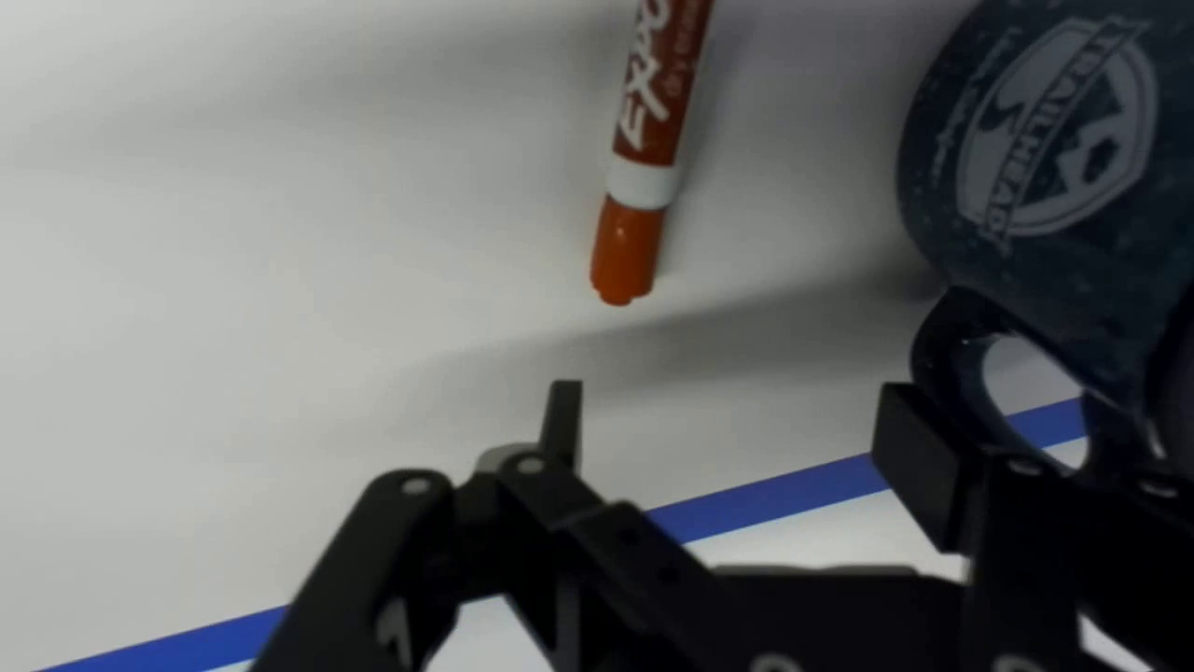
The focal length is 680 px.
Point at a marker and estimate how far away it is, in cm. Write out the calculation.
Location: (645, 199)
Edge pixels: (614, 143), (676, 155)
Apparent span = sqrt((676 - 614)^2 + (155 - 143)^2) = 63 px
True span ≈ 1.5 cm
Depth = focal length * true span / apparent span = 680 * 1.5 / 63 = 16.2 cm
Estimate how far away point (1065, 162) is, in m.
0.129
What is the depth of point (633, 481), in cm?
23.6
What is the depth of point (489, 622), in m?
0.263
